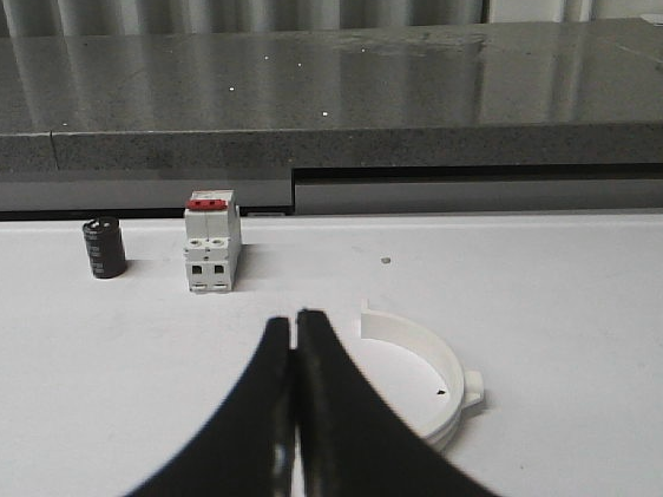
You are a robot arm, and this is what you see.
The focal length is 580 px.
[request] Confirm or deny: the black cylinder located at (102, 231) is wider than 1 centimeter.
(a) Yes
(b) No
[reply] a
